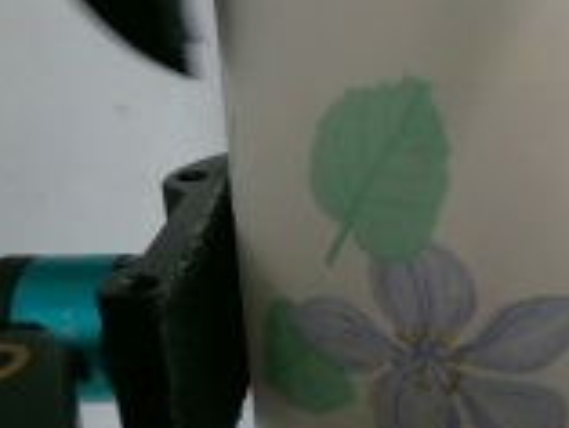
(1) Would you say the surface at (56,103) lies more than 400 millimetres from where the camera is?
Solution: no
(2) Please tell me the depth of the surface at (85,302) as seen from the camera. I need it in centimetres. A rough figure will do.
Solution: 7 centimetres
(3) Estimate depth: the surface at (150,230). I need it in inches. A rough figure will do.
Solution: 8 inches
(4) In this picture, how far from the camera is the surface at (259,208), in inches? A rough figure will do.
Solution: 3 inches
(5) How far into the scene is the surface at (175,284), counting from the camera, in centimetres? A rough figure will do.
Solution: 7 centimetres
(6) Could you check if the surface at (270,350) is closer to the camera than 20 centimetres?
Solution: yes
